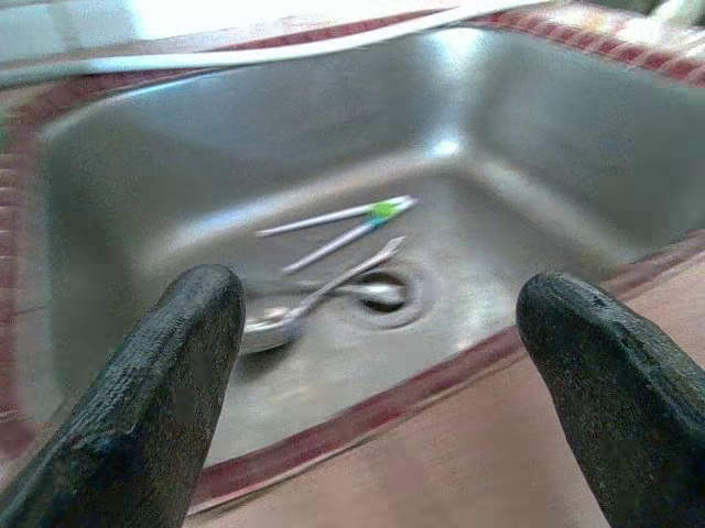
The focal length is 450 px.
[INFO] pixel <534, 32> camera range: 38.8cm.
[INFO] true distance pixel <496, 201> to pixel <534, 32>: 15.4cm.
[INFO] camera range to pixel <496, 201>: 44.5cm.
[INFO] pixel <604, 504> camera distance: 7.5cm.
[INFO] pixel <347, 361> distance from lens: 31.7cm.
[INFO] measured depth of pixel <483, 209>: 44.2cm.
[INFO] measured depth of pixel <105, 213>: 32.5cm.
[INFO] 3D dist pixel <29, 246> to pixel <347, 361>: 20.3cm.
